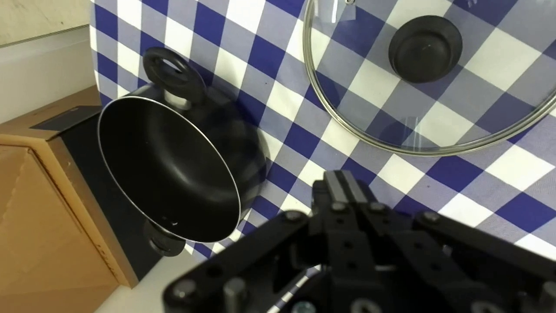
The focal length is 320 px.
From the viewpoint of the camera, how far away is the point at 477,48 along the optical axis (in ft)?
0.974

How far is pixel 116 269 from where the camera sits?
3.485 ft

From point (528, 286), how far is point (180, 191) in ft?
1.782

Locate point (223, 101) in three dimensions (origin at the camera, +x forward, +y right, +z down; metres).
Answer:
(0.408, -0.072, -0.072)

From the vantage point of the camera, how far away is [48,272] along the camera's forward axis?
3.134 feet

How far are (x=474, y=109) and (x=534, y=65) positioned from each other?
0.195 ft

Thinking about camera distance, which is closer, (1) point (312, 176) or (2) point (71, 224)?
(1) point (312, 176)

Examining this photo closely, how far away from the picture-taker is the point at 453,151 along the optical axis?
1.151ft

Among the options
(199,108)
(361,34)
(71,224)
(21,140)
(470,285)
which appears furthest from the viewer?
(71,224)

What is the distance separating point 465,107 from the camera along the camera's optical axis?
0.327 metres

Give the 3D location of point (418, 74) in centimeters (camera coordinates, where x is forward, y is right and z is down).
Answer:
(29.1, 12.7, -7.6)

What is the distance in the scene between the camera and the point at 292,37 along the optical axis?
0.372 metres

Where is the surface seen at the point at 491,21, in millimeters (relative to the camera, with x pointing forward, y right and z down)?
(282, 187, -120)

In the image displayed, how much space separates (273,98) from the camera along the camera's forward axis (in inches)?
16.90

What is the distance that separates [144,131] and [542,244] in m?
0.569

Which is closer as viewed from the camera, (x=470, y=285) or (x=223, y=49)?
(x=470, y=285)

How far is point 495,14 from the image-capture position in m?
0.278

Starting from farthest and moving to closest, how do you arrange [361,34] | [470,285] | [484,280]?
[361,34] > [484,280] > [470,285]

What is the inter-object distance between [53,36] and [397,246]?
1.642 metres

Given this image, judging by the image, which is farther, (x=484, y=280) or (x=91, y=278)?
(x=91, y=278)

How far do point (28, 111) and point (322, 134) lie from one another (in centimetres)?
126.1

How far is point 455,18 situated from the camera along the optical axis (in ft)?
0.958

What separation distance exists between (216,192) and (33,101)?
108.3 cm
